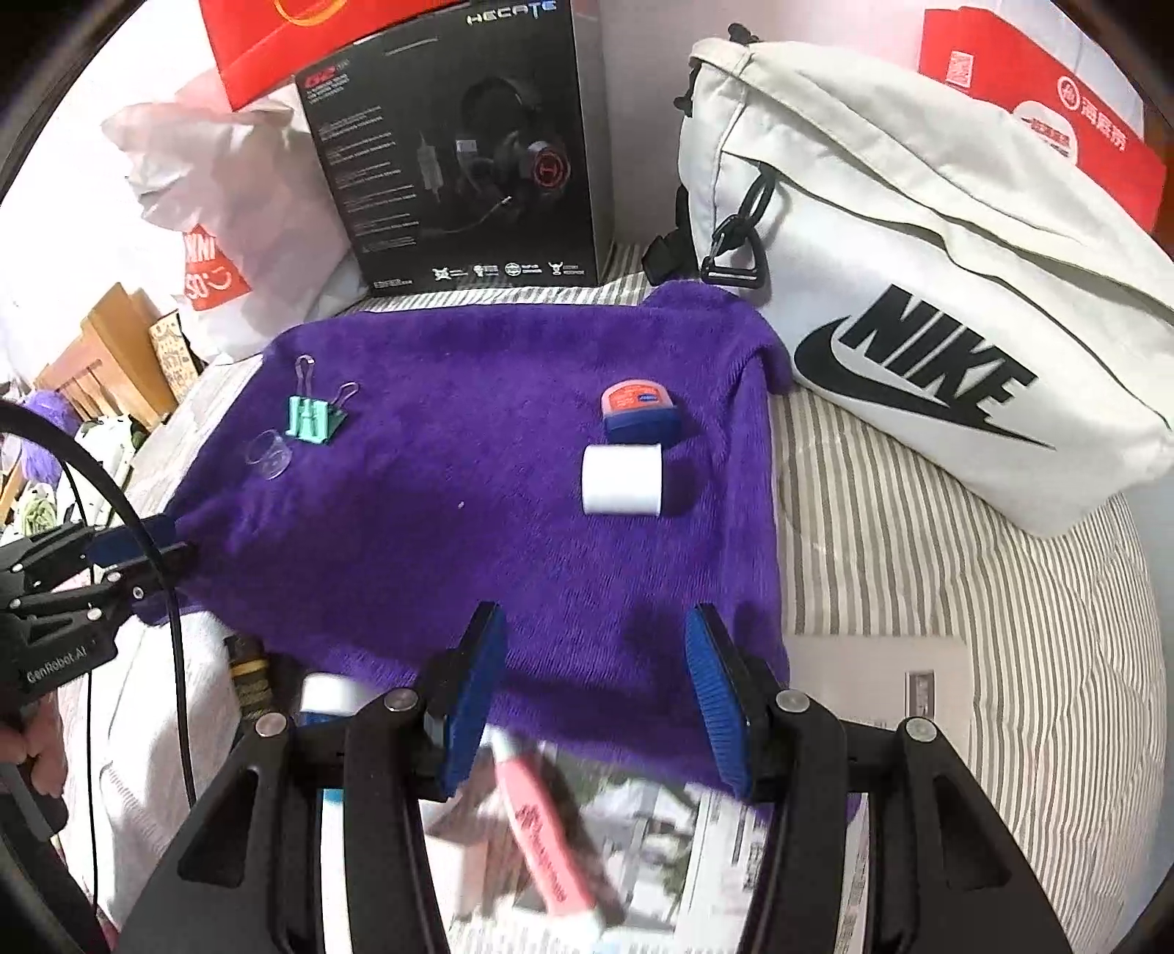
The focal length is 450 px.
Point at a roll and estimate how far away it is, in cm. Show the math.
Position in the image: (624, 481)
Edge pixels: (581, 479), (661, 481)
Apparent size = √((661 − 581)² + (481 − 479)²) = 80 px
Actual size ≈ 3.2 cm
Distance from the camera = focal length × actual size ÷ apparent size = 450 × 3.2 ÷ 80 = 18.0 cm
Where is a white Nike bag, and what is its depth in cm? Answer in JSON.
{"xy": [918, 294], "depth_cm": 14.1}
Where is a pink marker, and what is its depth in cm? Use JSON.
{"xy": [547, 845], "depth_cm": 11.8}
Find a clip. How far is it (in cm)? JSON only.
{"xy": [316, 419], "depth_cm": 23.3}
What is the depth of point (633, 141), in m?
0.27
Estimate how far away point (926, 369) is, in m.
0.16
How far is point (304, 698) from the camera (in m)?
0.13
